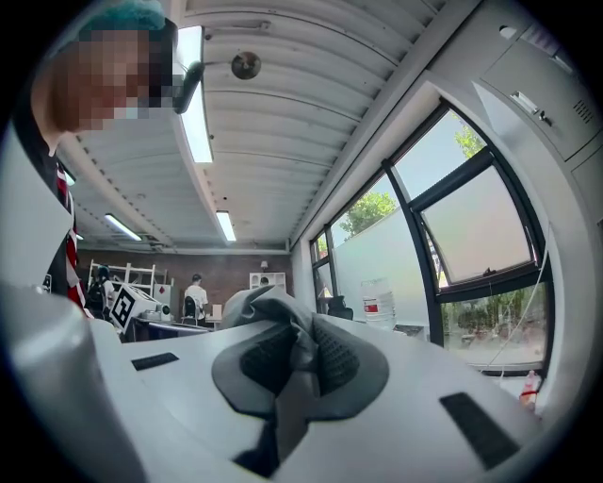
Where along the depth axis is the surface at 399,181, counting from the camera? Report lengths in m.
1.404
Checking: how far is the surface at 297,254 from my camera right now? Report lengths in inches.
169.7
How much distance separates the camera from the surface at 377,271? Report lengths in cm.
186.9
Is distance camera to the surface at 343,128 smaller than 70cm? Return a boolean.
False
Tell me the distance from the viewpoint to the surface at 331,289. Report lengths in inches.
123.7
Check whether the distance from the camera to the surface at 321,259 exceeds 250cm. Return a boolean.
True
